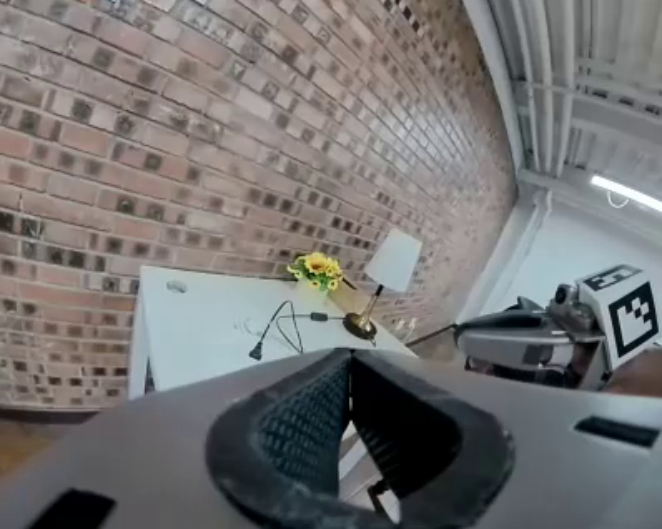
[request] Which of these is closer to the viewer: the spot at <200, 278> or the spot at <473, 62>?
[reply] The spot at <200, 278>
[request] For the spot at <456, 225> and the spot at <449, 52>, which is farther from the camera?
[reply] The spot at <456, 225>
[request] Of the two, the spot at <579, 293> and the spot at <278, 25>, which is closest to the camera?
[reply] The spot at <579, 293>
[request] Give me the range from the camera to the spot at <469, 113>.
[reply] Around 1263 millimeters
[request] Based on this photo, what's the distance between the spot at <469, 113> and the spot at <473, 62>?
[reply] Around 322 millimeters
